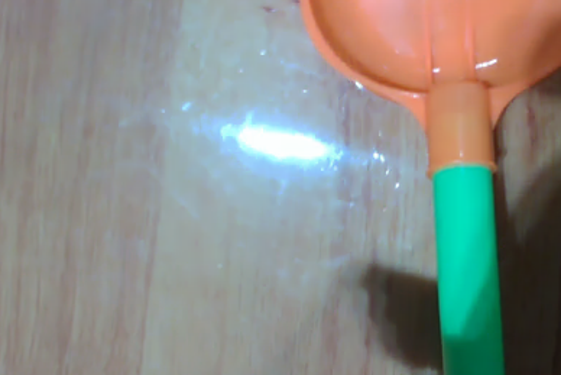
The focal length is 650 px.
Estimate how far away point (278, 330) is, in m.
0.272
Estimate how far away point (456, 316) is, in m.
0.181
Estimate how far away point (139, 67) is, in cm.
25.2
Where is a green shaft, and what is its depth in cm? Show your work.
Pixel: (463, 194)
Edge pixels: (439, 310), (498, 306)
Size in pixels = √((498 - 439)² + (310 - 306)²) = 59 px
Actual size ≈ 1.6 cm
Distance = focal length × actual size / size in pixels = 650 × 1.6 / 59 = 17.6 cm
